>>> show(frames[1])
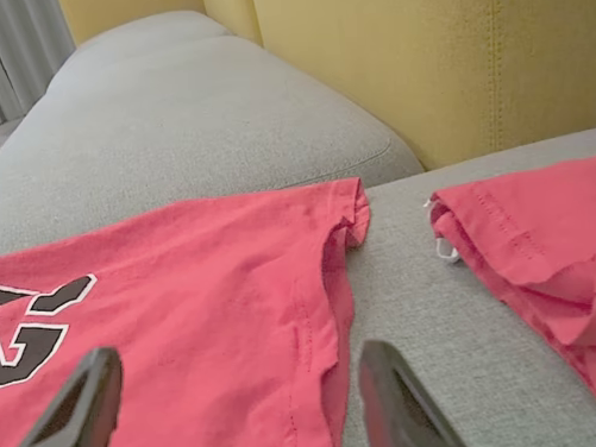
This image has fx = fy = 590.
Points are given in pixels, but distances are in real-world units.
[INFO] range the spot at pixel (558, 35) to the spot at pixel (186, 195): 0.340 metres
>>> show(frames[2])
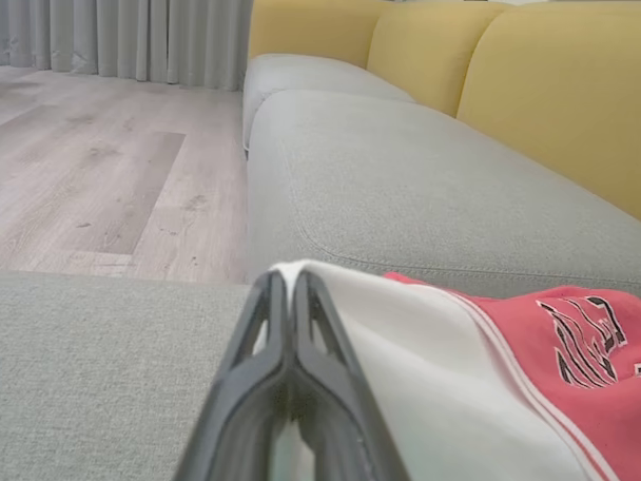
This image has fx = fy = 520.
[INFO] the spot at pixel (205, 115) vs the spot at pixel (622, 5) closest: the spot at pixel (622, 5)
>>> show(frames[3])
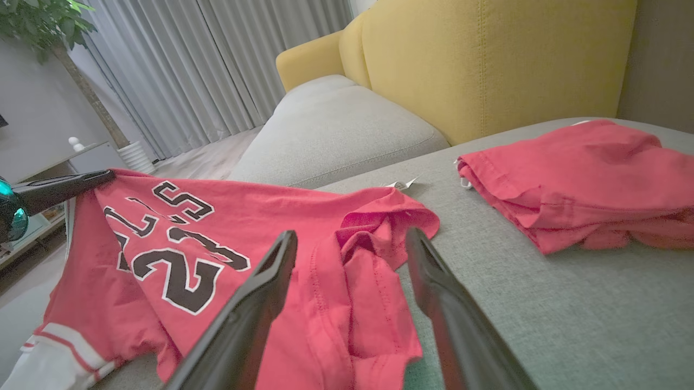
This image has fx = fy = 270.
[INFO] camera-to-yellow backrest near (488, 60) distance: 0.442 metres
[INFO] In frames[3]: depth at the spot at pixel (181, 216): 0.278 metres
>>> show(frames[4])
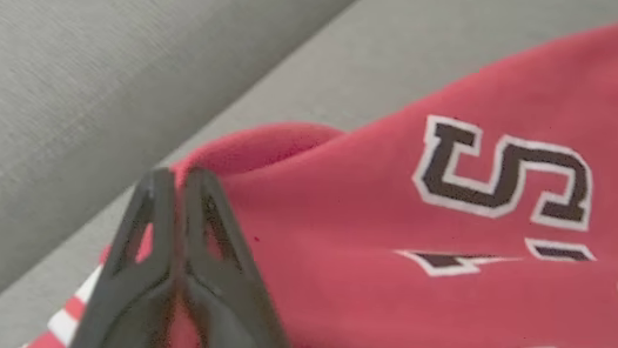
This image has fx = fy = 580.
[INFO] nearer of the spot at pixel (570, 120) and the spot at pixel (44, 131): the spot at pixel (570, 120)
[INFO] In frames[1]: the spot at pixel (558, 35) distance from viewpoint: 0.520 metres
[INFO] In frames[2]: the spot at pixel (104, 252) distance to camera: 1.151 metres
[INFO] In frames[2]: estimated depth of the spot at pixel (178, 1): 3.219 metres
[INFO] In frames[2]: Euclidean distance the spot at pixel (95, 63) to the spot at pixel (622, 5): 3.118 metres
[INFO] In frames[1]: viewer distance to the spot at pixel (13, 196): 0.639 metres
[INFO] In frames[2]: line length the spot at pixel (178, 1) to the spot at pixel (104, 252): 2.610 metres
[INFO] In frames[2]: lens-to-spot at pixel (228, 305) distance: 0.352 metres
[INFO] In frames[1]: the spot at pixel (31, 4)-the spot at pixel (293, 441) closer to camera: the spot at pixel (293, 441)
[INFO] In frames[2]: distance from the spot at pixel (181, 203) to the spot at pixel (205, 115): 1.239 metres
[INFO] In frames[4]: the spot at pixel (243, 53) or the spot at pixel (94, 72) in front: the spot at pixel (94, 72)
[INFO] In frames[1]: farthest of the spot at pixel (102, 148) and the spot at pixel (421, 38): the spot at pixel (102, 148)
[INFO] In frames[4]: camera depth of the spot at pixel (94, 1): 0.392 metres
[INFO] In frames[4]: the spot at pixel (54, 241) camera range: 0.343 metres
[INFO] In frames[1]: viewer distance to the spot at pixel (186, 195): 0.571 metres
